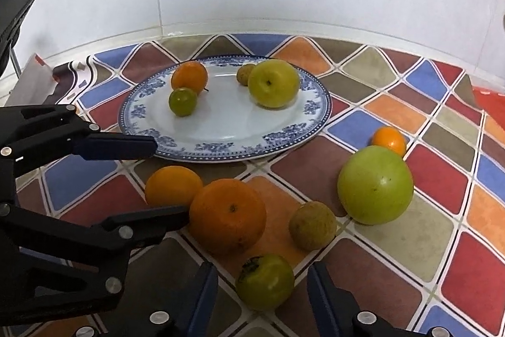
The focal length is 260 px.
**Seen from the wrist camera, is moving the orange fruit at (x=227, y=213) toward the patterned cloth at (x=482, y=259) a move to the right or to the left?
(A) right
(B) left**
A

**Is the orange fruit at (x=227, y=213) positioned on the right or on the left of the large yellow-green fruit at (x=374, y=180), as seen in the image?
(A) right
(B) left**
B

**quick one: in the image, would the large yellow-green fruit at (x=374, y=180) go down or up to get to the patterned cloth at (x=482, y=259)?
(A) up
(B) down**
B

